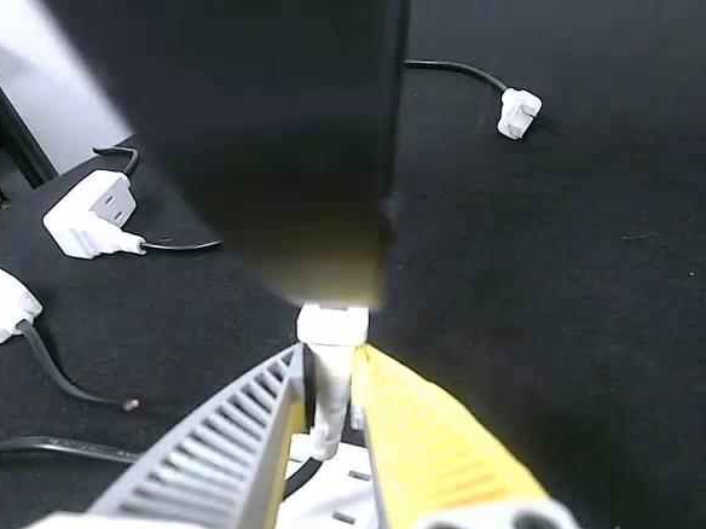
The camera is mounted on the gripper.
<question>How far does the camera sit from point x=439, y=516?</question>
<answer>7.6 cm from the camera.</answer>
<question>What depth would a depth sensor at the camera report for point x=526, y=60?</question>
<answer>It's 37.1 cm away.</answer>
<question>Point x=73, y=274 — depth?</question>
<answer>Somewhere near 29.9 cm.</answer>
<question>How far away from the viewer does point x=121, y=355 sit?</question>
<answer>Around 24.8 cm.</answer>
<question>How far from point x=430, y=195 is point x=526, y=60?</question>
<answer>Somewhere around 14.8 cm.</answer>
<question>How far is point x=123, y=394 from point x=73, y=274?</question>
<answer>The distance is about 10.1 cm.</answer>
